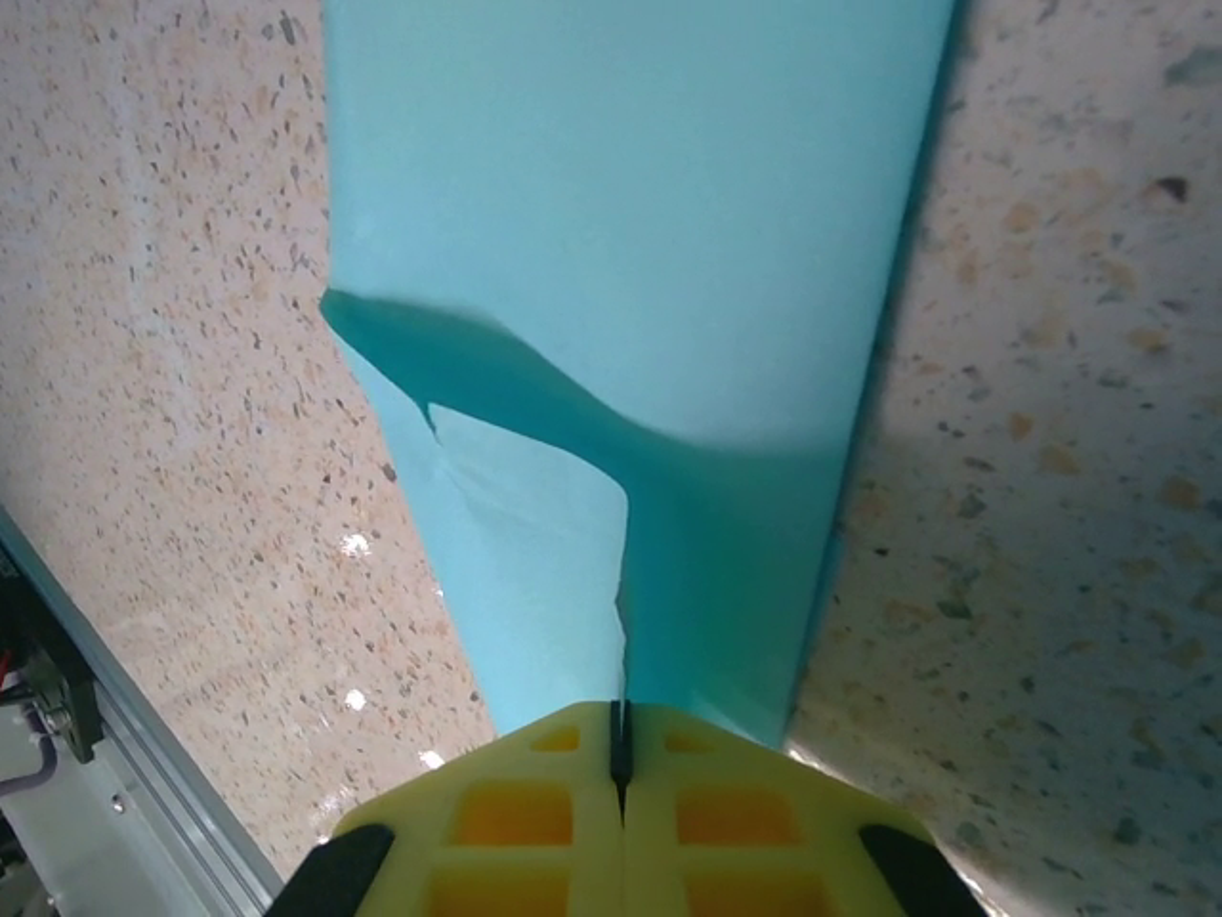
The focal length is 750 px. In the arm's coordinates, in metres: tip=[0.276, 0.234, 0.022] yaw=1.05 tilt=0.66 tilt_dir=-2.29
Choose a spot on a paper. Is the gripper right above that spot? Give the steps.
Paper: pixel (631, 228)
Where the gripper would land: (686, 688)
Offset right in the picture ≈ -0.009 m
Offset up in the picture ≈ 0.060 m
Picture right, in the arm's axes = (cos(yaw), sin(yaw)) = (cos(1.05), sin(1.05)) = (0.498, 0.867)
Picture up, in the arm's axes = (-sin(yaw), cos(yaw)) = (-0.867, 0.498)
Move = offset right × picture right + offset up × picture up = -0.009 × (0.498, 0.867) + 0.060 × (-0.867, 0.498) = (-0.057, 0.022) m
Goal = tip + move = (0.276, 0.234) + (-0.057, 0.022) = (0.219, 0.256) m
Length of the move = √((-0.057)² + 0.022²) = 0.061 m
Lined up (within 0.02 m)? 0.061 ≥ 0.02, so no
